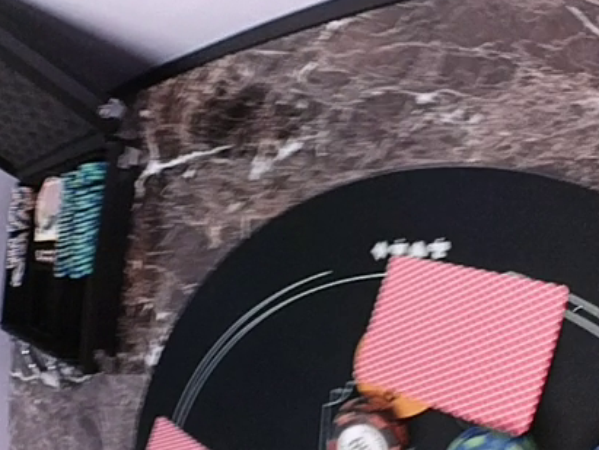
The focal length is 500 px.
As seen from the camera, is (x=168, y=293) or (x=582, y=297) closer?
(x=582, y=297)

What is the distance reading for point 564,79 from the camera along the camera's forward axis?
0.20 m

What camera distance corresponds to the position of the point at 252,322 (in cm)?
30.1

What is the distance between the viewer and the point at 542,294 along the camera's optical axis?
0.19 meters

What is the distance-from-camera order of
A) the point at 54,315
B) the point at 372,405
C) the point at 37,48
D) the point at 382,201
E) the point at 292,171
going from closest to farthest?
the point at 372,405
the point at 382,201
the point at 292,171
the point at 37,48
the point at 54,315

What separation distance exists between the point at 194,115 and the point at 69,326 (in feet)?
0.77

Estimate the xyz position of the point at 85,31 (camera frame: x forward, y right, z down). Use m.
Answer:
(0.406, -0.196, -0.178)

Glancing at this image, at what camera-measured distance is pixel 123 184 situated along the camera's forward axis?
423 millimetres

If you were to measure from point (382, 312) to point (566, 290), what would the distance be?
0.09m

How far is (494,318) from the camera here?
0.657 feet

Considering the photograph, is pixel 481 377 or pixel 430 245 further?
pixel 430 245

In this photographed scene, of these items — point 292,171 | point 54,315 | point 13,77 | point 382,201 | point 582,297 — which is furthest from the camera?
point 54,315

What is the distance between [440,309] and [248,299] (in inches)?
5.18

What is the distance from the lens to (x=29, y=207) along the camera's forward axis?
0.55 m

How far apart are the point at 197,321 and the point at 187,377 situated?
0.04m

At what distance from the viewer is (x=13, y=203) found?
56.9cm

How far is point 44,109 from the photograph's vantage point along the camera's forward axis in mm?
434

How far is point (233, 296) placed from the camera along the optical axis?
31.7 cm

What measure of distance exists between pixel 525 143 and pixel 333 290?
0.12 meters

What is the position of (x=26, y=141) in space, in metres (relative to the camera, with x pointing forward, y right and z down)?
(0.517, -0.316, -0.099)

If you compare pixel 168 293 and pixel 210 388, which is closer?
pixel 210 388

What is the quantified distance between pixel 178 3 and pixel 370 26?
0.552 feet

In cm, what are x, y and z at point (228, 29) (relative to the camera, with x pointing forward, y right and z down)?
(39.7, -6.1, -16.5)
